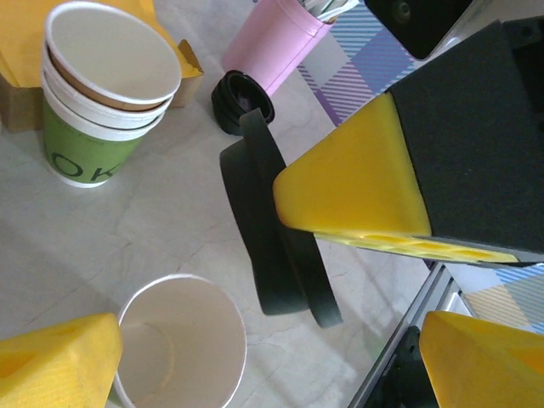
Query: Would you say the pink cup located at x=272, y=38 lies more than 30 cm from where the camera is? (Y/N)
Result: Y
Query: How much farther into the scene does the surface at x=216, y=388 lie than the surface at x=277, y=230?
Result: 10.7 cm
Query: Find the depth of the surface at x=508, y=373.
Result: 6.1 cm
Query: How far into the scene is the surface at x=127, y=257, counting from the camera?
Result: 31.2 cm
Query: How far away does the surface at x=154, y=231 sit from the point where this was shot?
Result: 34.0 cm
